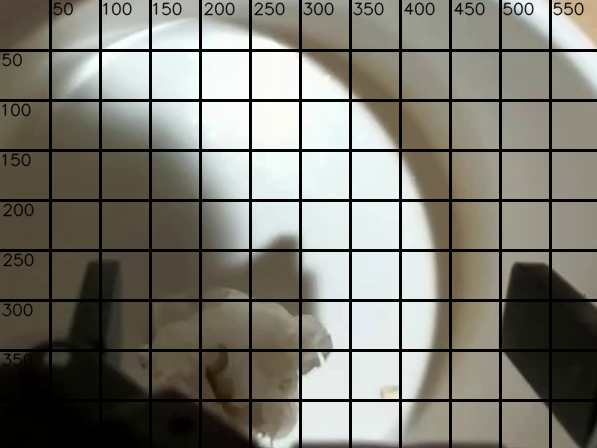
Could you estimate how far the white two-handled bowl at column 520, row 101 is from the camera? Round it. 8 in
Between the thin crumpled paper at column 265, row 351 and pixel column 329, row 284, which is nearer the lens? the thin crumpled paper at column 265, row 351
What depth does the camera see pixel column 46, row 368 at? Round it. 4 in
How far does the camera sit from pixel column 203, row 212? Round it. 10 in
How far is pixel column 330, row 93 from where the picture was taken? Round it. 10 in
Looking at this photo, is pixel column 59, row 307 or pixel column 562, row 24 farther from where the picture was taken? pixel column 59, row 307
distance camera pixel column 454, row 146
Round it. 10 in
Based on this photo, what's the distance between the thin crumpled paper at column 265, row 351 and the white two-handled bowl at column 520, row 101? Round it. 4 in
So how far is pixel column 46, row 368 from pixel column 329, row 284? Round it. 6 in
